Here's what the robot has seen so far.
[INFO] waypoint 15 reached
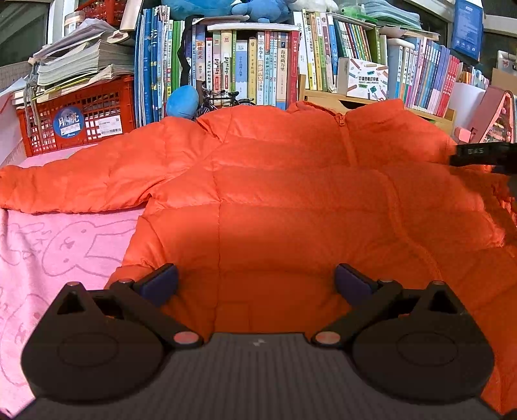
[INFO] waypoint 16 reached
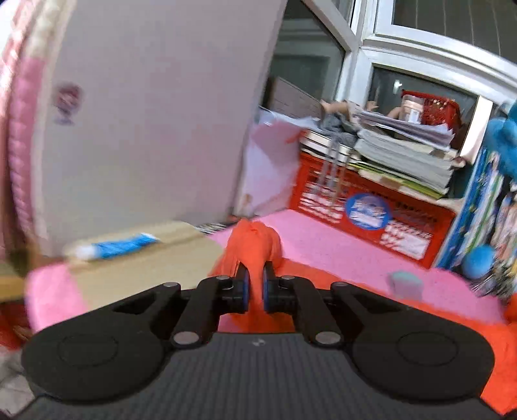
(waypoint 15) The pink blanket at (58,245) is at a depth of sixteen centimetres.
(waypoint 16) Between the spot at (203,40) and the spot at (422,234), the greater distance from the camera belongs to the spot at (422,234).
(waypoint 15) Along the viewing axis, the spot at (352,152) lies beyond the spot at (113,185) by eight centimetres.
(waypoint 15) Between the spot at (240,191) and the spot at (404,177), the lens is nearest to the spot at (240,191).
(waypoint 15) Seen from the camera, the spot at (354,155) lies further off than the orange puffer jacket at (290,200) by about nine centimetres.
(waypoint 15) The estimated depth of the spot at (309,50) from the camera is forty-seven centimetres.
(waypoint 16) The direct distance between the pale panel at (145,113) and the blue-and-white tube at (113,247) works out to fourteen centimetres.
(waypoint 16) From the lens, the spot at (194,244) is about twenty-six centimetres away.
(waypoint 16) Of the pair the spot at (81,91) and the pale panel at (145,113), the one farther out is the pale panel at (145,113).
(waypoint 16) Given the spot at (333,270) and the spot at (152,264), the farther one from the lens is the spot at (333,270).
